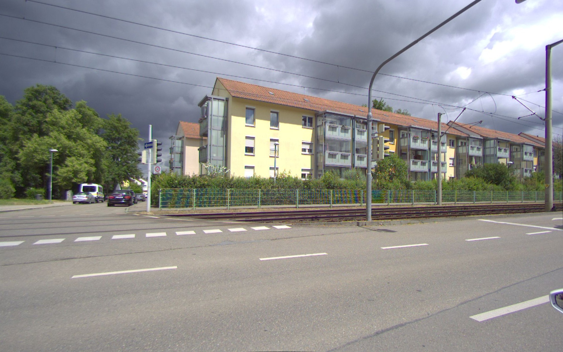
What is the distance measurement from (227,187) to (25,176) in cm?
4793

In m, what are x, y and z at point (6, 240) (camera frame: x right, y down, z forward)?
(-6.32, 1.36, 6.59)

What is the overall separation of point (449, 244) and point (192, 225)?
7336 mm

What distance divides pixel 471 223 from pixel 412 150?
95.6 ft

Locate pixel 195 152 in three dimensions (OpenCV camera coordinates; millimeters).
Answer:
(-16538, -4691, 53919)

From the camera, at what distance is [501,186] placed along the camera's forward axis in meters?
31.0

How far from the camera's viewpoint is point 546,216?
532 inches

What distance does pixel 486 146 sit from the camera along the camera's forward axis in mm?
42656

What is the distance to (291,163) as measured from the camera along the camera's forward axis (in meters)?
28.8

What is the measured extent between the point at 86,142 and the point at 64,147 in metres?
3.35

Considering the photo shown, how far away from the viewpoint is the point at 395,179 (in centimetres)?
2491

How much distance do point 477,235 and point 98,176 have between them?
5990 cm

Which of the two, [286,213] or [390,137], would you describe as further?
[390,137]

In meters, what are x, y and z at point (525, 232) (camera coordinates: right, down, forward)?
(7.80, 1.67, 9.30)

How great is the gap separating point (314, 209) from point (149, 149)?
9066mm

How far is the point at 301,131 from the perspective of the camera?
29.4m

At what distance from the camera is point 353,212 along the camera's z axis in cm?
1582

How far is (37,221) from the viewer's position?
9.86 metres

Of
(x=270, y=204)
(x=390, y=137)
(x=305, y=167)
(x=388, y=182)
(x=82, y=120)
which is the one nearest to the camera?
(x=270, y=204)

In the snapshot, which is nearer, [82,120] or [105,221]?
[105,221]

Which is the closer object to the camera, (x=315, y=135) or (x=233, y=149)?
(x=233, y=149)

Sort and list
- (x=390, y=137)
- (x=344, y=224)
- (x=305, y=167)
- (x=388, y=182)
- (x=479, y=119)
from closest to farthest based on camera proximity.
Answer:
1. (x=344, y=224)
2. (x=479, y=119)
3. (x=388, y=182)
4. (x=305, y=167)
5. (x=390, y=137)

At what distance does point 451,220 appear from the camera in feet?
37.6
